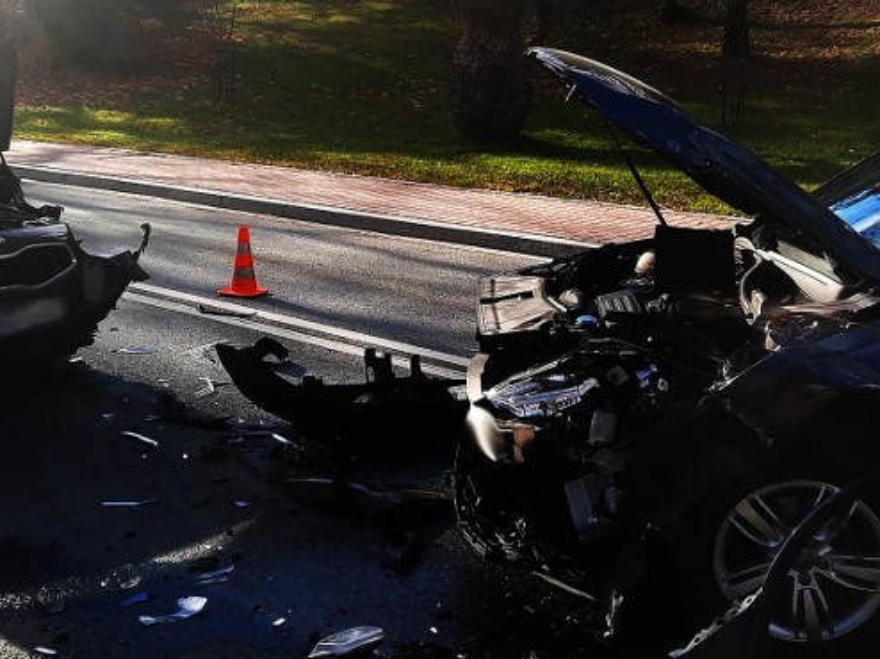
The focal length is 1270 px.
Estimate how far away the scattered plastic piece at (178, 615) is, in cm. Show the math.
Edge pixels: (144, 625), (207, 598)
Physical size ≈ 23.4 cm
Size in the image = √((207 - 144)² + (625 - 598)²) = 69 px
Depth = focal length · physical size / size in the image = 1270 · 23.4 / 69 = 430.7 cm
